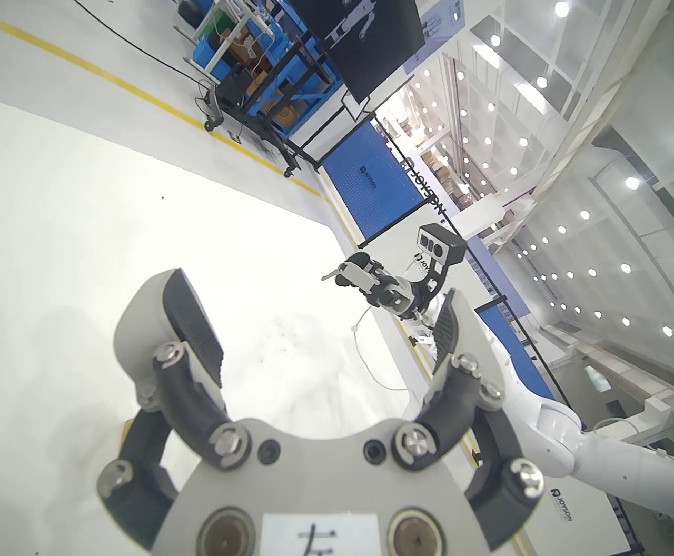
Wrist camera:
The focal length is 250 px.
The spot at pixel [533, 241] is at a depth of 5.5 m.
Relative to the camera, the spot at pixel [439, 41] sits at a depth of 2.8 m.
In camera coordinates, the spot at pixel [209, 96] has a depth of 2.1 m.
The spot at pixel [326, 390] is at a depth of 0.4 m.
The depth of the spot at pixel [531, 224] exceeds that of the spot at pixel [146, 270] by 5.2 m.
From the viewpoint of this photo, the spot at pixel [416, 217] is 3.1 m away.
